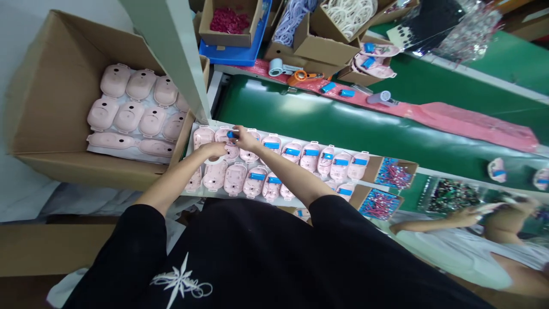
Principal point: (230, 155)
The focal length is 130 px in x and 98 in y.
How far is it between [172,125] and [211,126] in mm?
209

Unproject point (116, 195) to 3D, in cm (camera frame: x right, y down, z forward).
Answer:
(-82.0, 38.4, 97.3)

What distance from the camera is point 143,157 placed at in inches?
25.51

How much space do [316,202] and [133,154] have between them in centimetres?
75.1

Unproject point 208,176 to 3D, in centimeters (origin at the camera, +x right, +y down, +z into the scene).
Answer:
(-10.0, 12.5, 61.0)

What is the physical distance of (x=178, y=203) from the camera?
1.07 metres

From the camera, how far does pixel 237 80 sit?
2.188ft

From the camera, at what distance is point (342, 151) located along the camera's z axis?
66.9 cm

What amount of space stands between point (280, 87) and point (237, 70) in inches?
9.05

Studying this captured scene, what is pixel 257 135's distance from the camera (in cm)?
59.9

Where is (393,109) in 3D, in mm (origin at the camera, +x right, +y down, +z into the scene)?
(863, -319, 711)

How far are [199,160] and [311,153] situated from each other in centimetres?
55.0

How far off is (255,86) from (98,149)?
90.7 centimetres

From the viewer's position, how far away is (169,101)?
0.63 m

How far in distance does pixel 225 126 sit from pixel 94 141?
0.60 meters

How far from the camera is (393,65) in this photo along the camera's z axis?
2.400 feet

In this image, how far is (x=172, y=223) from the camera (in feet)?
3.44

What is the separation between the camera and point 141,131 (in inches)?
24.70
